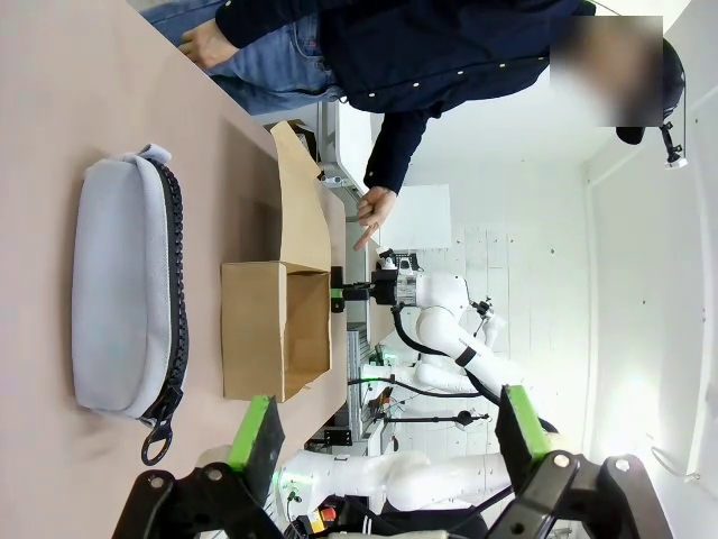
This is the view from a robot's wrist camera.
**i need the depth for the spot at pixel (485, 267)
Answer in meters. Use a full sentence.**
The camera depth at the spot at pixel (485, 267) is 3.32 meters.

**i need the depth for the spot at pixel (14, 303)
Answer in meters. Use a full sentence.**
The camera depth at the spot at pixel (14, 303) is 0.21 meters.

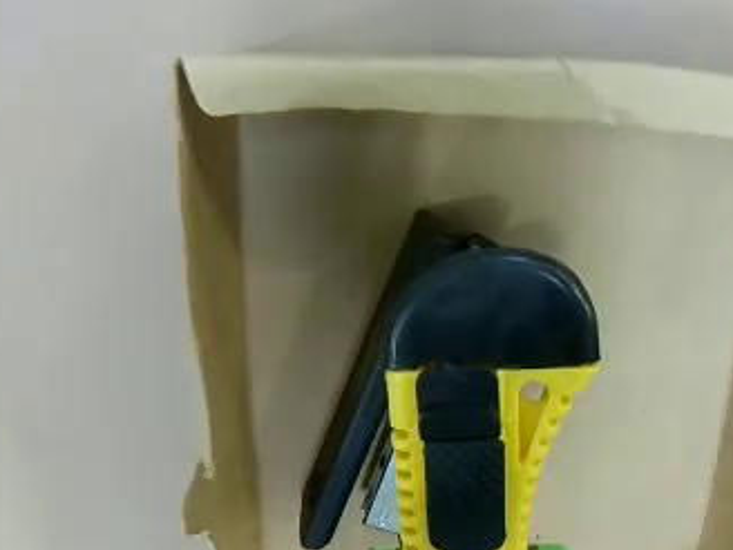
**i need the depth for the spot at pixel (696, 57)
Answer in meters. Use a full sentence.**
The camera depth at the spot at pixel (696, 57) is 0.26 meters.

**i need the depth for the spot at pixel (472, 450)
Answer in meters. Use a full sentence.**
The camera depth at the spot at pixel (472, 450) is 0.13 meters.

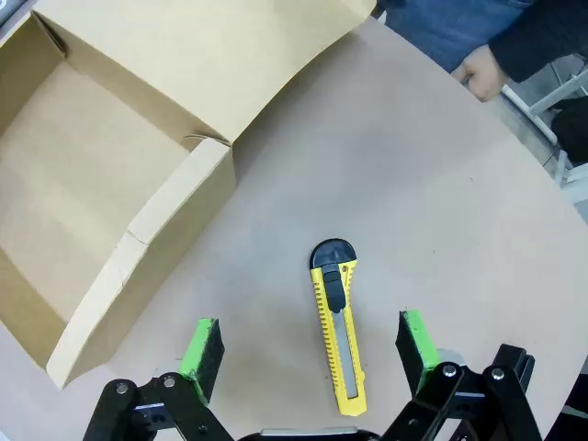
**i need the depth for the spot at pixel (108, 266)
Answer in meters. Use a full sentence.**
The camera depth at the spot at pixel (108, 266) is 0.16 meters.

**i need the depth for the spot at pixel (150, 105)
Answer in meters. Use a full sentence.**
The camera depth at the spot at pixel (150, 105) is 0.22 meters.

